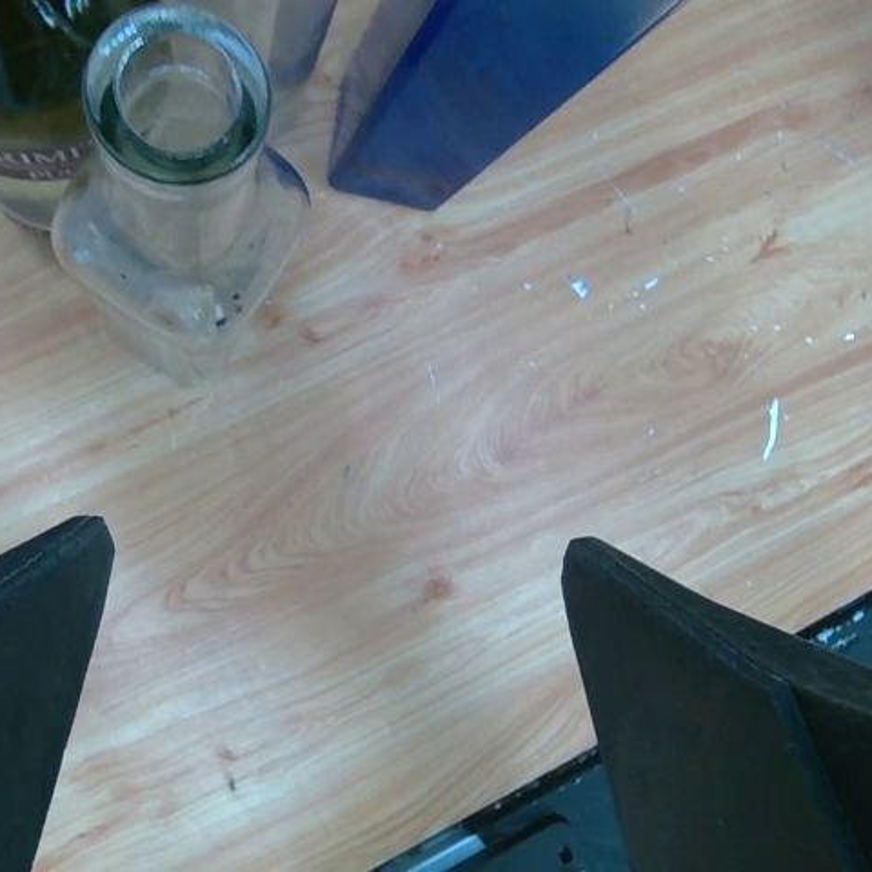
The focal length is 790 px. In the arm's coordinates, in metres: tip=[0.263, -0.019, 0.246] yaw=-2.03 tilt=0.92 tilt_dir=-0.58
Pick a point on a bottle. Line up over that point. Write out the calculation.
Bottle: pixel (180, 217)
Going straight down, the gripper lands at: (263, 497)
Gap right in the picture ≈ -0.029 m
Gap up in the picture ≈ 0.059 m
Picture right, in the arm's axes = (cos(yaw), sin(yaw)) = (cos(-2.03), sin(-2.03)) = (-0.443, -0.896)
Picture up, in the arm's axes = (-sin(yaw), cos(yaw)) = (0.896, -0.443)
Move = gap right × picture right + gap up × picture up = -0.029 × (-0.443, -0.896) + 0.059 × (0.896, -0.443) = (0.066, 0.000) m
New position = tip + move = (0.263, -0.019) + (0.066, 0.000) = (0.329, -0.019) m
Distance to move = √(0.066² + 0.000²) = 0.066 m
Lined up before moving (within 0.02 m)? 0.066 ≥ 0.02, so no
